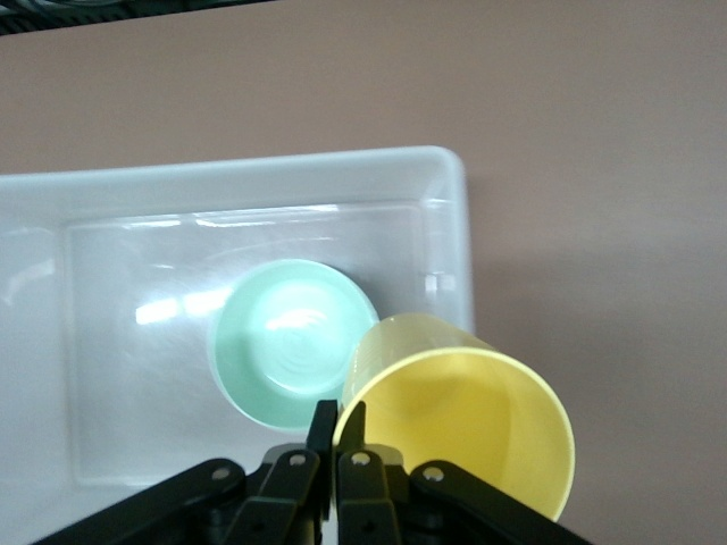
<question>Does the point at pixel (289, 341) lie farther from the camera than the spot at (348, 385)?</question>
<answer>Yes.</answer>
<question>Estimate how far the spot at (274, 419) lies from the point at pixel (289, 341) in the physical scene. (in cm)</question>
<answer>Best guess: 6.0 cm.</answer>
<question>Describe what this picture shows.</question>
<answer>A black gripper is at a yellow cup near the edge of a clear or whitish plastic bin, which has a round mint-green container inside it, on a plain brownish surface.</answer>
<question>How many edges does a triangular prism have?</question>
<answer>A triangular prism has nine edges.</answer>
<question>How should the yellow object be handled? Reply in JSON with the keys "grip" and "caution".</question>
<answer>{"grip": "Pinch the wall at the rim with one finger inside and one outside", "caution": "Use light force and lift it clear of the bin's edge before moving sideways"}</answer>
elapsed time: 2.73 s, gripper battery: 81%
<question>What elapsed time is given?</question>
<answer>The elapsed time given is 2.73 s.</answer>
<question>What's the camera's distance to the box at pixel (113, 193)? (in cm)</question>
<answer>Estimated at 28.9 cm.</answer>
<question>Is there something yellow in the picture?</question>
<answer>Yes, there is something yellow in the picture.</answer>
